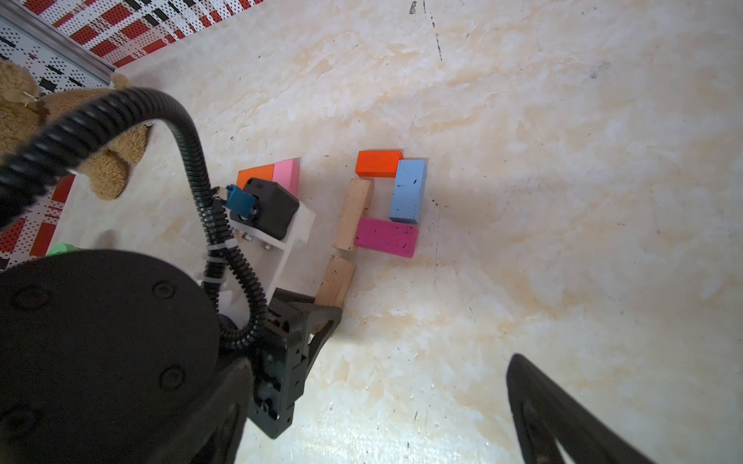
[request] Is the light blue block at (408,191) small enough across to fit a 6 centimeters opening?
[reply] Yes.
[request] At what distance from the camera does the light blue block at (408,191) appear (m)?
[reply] 0.264 meters.
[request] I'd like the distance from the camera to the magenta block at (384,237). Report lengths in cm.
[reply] 26.0 centimeters.
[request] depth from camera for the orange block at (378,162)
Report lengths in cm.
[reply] 28.8 centimeters.
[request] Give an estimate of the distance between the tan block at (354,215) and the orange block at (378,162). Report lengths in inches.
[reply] 2.4 inches.
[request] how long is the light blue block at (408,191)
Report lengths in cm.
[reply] 6.5 centimeters.
